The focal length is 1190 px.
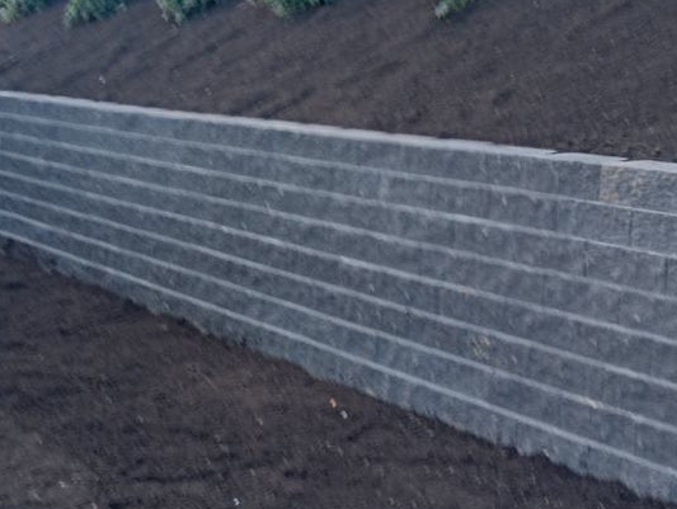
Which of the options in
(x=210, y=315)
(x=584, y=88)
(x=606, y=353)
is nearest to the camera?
(x=606, y=353)

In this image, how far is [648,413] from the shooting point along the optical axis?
14.7ft

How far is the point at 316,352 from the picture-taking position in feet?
19.9

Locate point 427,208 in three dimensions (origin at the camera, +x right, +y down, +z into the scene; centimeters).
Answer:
(39, -20, 538)

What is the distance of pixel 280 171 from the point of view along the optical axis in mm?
6216

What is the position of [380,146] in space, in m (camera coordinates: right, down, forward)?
(0.19, -0.50, 5.58)

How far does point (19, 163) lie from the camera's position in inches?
347

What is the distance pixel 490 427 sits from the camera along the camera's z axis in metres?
5.12

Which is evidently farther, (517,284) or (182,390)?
(182,390)

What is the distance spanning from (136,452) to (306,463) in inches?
31.7

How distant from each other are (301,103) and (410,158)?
4.93 feet

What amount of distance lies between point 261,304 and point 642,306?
2.46 m

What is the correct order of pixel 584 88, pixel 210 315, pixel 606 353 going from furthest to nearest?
pixel 210 315, pixel 584 88, pixel 606 353

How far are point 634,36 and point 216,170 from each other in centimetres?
232

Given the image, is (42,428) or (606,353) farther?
(42,428)

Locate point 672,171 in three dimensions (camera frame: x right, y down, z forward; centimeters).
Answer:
(119, -30, 440)

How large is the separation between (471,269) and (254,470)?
4.14 ft

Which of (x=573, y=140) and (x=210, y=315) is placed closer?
(x=573, y=140)

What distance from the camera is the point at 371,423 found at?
18.0ft

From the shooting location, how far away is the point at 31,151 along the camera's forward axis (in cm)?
861

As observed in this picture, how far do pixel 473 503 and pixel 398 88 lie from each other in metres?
2.52

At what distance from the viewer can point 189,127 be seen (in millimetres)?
6860

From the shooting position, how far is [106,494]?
16.2 ft
